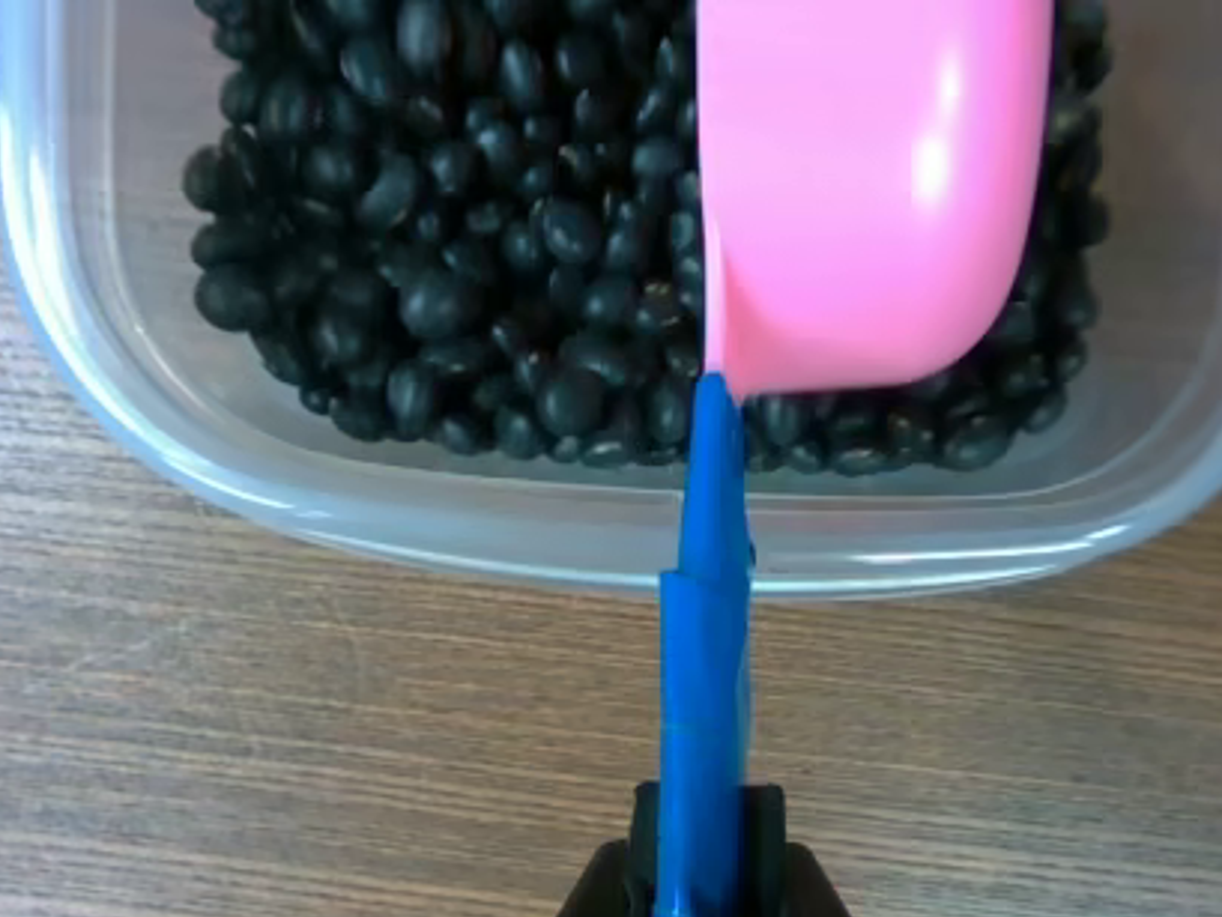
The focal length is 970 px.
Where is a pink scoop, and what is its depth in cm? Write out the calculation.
Position in the image: (870, 94)
Endpoints: (703, 198), (1032, 198)
Apparent size = 1032 - 703 = 329 px
Actual size ≈ 3.8 cm
Distance from the camera = focal length · actual size / apparent size = 970 · 3.8 / 329 = 11.2 cm
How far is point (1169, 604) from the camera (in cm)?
19.9
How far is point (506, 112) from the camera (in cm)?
14.9
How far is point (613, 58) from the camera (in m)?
0.15
